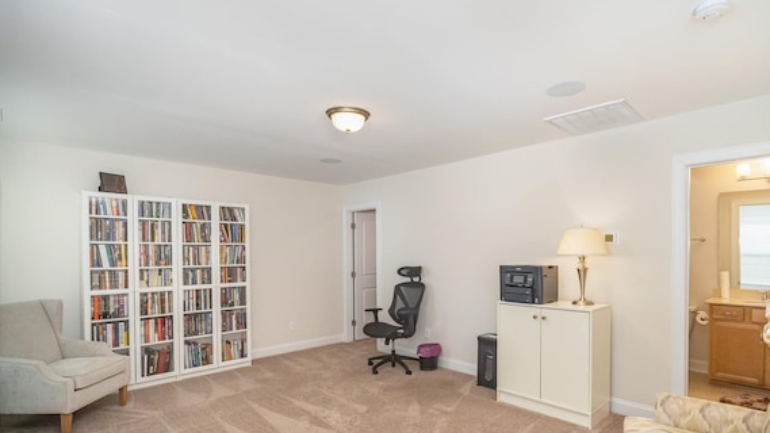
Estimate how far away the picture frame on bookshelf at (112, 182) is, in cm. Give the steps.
Opposite edges: (98, 187), (127, 187)
True size: about 28.9 cm
Apparent size = 127 - 98 = 29 px
Focal length: about 410 px
Distance = focal length * true size / apparent size = 410 * 28.9 / 29 = 408.6 cm
